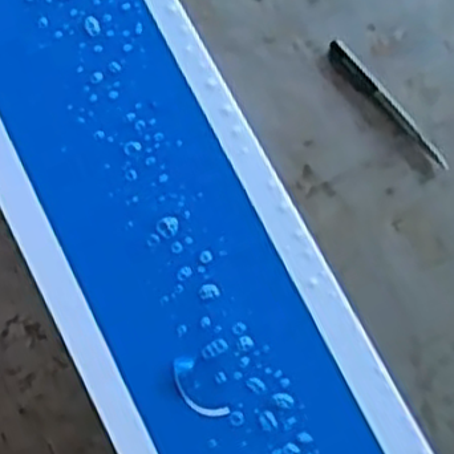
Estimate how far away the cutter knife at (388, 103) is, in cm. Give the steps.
Opposite edges: (328, 45), (445, 170)
Real span parallel to the image plane ≈ 13.3 cm
Apparent span = √((445 - 328)² + (170 - 45)²) = 171 px
Focal length ≈ 900 px
Distance = focal length × real span / apparent span = 900 × 13.3 / 171 = 70.0 cm
